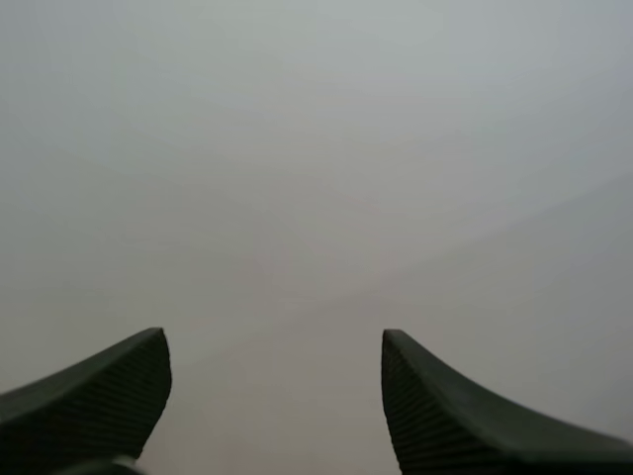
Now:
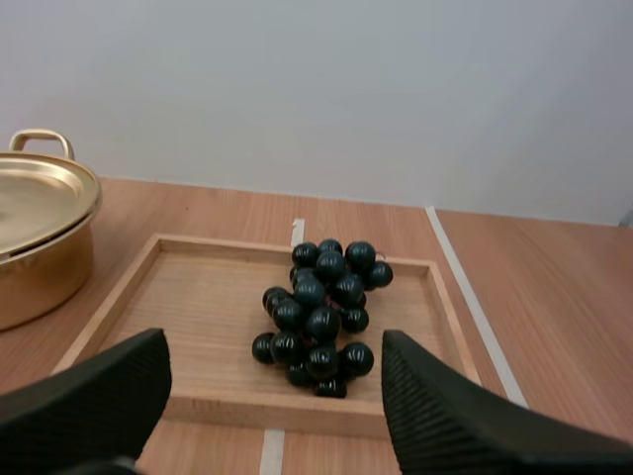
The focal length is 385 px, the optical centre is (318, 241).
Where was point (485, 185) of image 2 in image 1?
out of view
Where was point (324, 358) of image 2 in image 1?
out of view
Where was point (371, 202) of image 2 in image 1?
out of view
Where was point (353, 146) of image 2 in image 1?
out of view
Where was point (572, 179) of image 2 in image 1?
out of view
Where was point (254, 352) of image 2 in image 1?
out of view
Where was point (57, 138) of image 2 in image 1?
out of view
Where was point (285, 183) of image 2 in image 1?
out of view
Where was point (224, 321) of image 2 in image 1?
out of view
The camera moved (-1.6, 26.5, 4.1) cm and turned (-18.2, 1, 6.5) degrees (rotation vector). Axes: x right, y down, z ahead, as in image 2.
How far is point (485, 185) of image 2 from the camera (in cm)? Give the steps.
Match in image 1: out of view, so can't triangulate
Depth by eye: about 47.9 cm
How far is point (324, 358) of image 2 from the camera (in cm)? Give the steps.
Match in image 1: out of view, so can't triangulate
Depth by eye: about 22.0 cm
